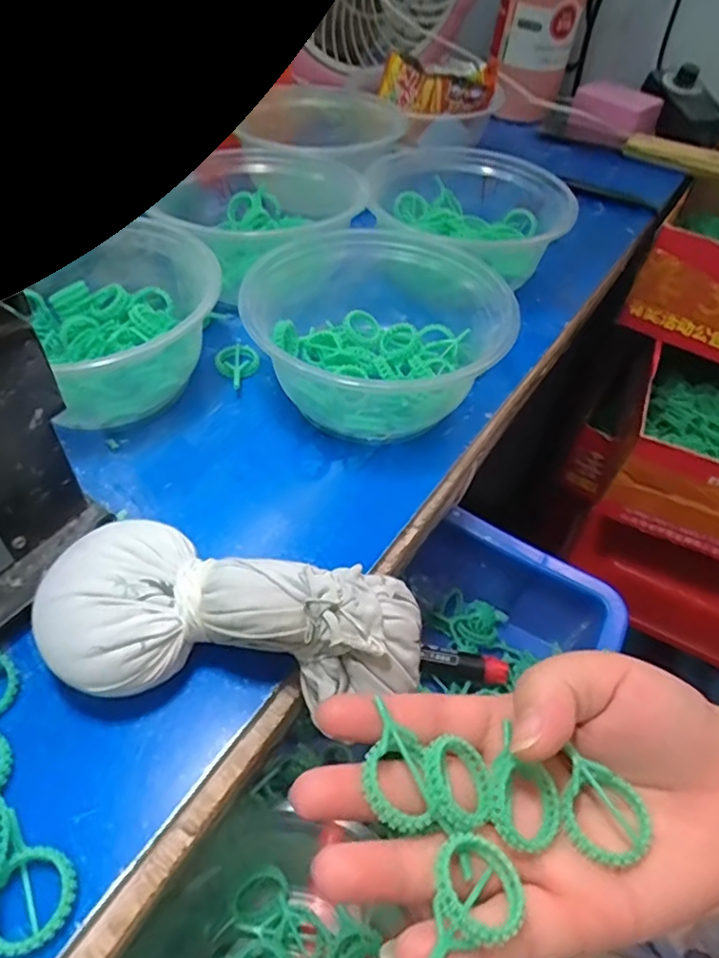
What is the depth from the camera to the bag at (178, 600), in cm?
23.0
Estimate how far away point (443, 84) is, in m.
0.474
